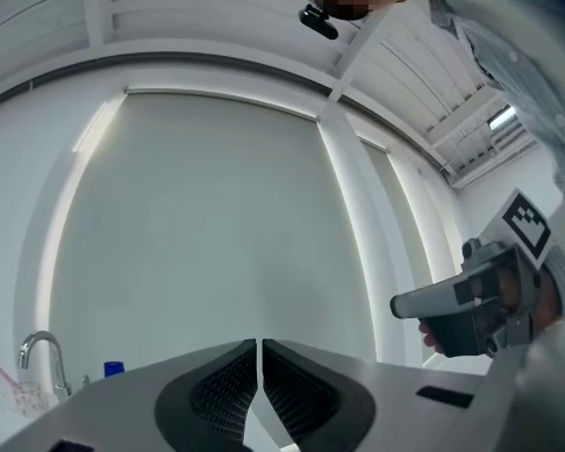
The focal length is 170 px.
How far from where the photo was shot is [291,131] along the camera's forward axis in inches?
50.93

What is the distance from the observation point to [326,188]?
1161 millimetres

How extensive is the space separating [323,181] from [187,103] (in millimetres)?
1078

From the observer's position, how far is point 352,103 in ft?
5.698

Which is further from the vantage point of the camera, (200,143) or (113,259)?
(200,143)

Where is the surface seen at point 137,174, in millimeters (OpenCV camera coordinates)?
(-670, -268, 666)

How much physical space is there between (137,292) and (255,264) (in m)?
0.483

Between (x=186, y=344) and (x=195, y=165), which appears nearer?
(x=186, y=344)

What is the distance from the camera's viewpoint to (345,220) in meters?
1.120

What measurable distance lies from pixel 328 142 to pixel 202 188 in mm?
1104

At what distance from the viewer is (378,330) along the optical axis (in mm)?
862

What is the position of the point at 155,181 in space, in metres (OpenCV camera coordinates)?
(-0.580, -0.225, 0.691)

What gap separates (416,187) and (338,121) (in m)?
1.164

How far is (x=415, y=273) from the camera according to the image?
4.393 ft

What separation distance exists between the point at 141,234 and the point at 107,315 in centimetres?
34.3

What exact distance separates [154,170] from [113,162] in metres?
0.238

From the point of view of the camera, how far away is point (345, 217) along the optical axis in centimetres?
113.0

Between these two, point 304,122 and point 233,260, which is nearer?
point 233,260

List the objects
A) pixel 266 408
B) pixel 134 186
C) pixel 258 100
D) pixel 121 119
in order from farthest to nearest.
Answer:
1. pixel 258 100
2. pixel 121 119
3. pixel 134 186
4. pixel 266 408

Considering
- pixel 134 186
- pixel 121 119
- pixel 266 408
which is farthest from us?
pixel 121 119

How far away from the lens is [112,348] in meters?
0.348

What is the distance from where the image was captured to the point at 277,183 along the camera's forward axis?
99.5cm

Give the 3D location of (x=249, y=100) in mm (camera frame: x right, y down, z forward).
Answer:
(-236, -1012, 1265)
